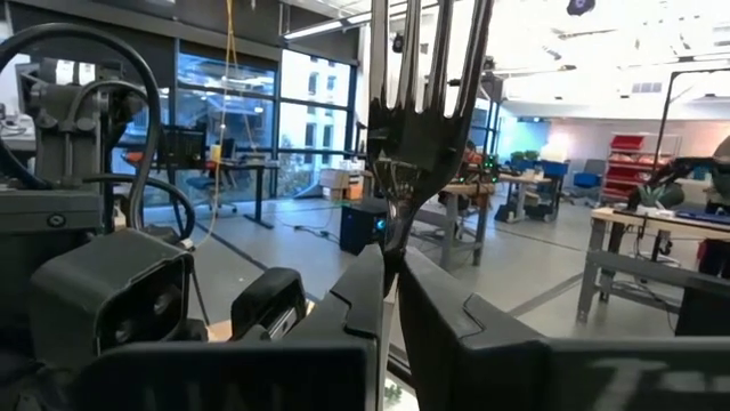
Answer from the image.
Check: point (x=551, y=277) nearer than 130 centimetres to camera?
no
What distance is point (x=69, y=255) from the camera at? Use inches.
Looks like 5.6 inches.
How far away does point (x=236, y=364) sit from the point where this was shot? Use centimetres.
About 3.3 centimetres.
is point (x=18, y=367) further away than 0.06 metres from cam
yes
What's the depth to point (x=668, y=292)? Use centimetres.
Point (x=668, y=292) sits about 253.3 centimetres away.
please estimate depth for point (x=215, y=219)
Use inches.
161.2 inches, roughly.
